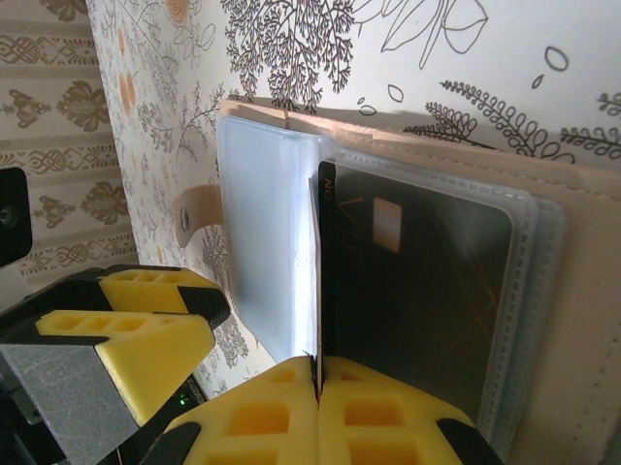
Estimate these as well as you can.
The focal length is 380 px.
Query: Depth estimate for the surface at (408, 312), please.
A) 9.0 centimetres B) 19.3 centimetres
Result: A) 9.0 centimetres
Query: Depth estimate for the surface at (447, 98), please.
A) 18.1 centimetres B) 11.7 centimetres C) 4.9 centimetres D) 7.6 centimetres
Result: D) 7.6 centimetres
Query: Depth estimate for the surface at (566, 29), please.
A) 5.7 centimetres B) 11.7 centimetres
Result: A) 5.7 centimetres
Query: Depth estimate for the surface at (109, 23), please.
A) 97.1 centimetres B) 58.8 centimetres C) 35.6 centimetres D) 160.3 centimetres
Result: C) 35.6 centimetres
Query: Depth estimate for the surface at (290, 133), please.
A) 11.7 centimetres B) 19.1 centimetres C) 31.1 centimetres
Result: A) 11.7 centimetres
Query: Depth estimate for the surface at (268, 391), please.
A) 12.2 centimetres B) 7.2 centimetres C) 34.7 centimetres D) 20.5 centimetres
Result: B) 7.2 centimetres
